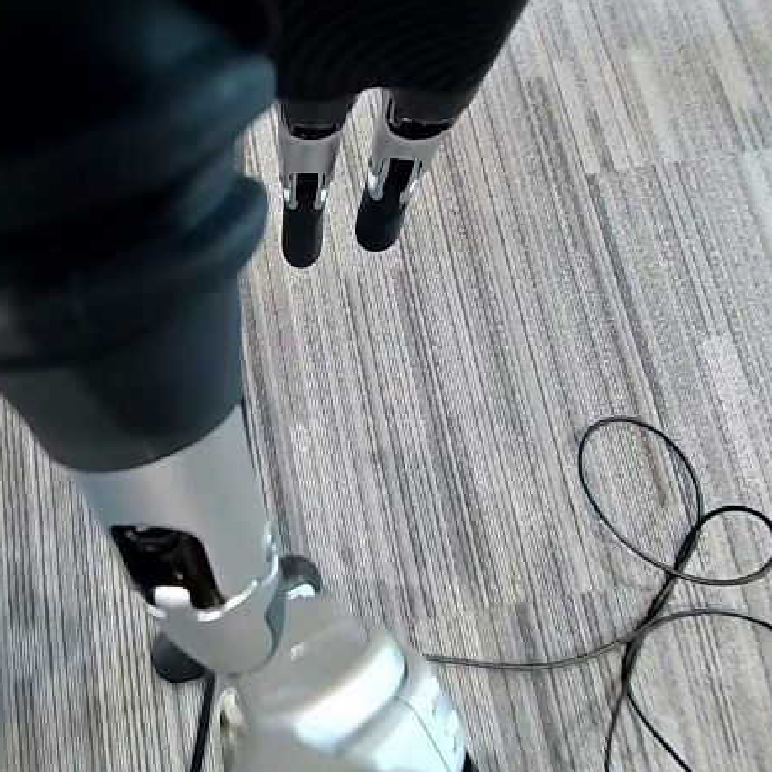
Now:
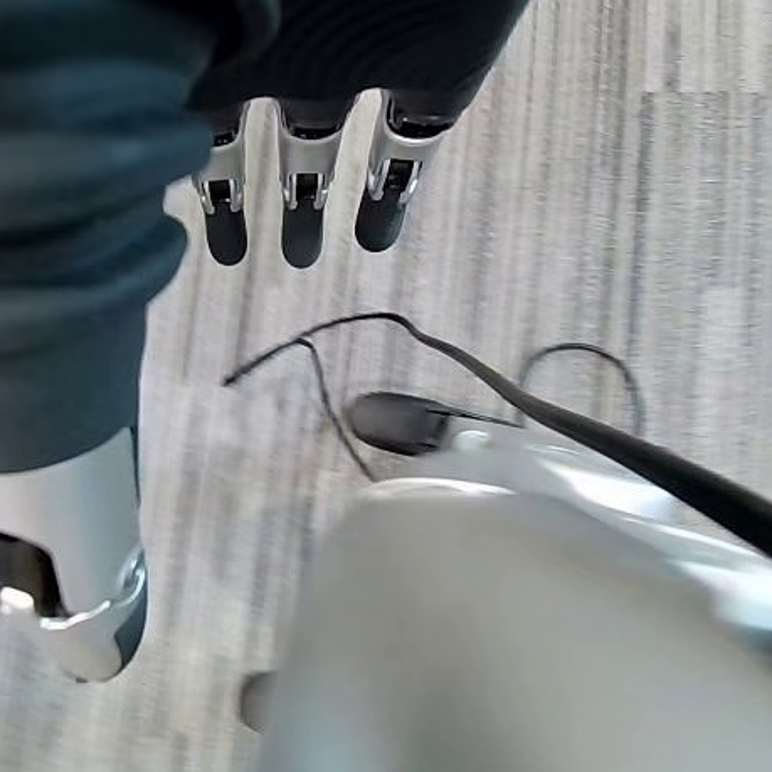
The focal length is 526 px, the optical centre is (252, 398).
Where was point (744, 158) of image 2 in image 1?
[687, 218]
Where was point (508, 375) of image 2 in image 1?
[565, 463]
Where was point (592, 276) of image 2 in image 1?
[605, 349]
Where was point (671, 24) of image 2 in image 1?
[589, 112]
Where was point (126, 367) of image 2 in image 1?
on the gripper
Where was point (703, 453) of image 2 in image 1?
[758, 492]
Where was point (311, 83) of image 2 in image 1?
on the gripper
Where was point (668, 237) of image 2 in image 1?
[653, 301]
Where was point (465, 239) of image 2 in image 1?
[479, 339]
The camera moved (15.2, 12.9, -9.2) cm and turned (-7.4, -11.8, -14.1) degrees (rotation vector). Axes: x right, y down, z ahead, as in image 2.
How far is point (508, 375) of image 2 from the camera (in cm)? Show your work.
In image 1: (565, 463)
Lens distortion: small
With the camera's turn undone = (565, 463) rotated by (7.4, 11.8, 14.1) degrees = (703, 499)
Parallax in x = 703 - 508 = 195 px
Pixels from centre = 703 - 252 = 451 px
Depth = (focal length * move right - pixels from centre * move ahead) / parallax = (526 * 15.2 - 451 * (-9.2)) / 195 = (7995.2 - (-4149.2)) / 195 = 12144.4 / 195 = 62.3 cm
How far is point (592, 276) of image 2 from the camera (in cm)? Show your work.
In image 1: (605, 349)
Lens distortion: small
With the camera's turn undone = (605, 349) rotated by (7.4, 11.8, 14.1) degrees = (806, 385)
Parallax in x = 806 - 592 = 214 px
Pixels from centre = 806 - 252 = 554 px
Depth = (focal length * move right - pixels from centre * move ahead) / parallax = (526 * 15.2 - 554 * (-9.2)) / 214 = (7995.2 - (-5096.8)) / 214 = 13092 / 214 = 61.2 cm
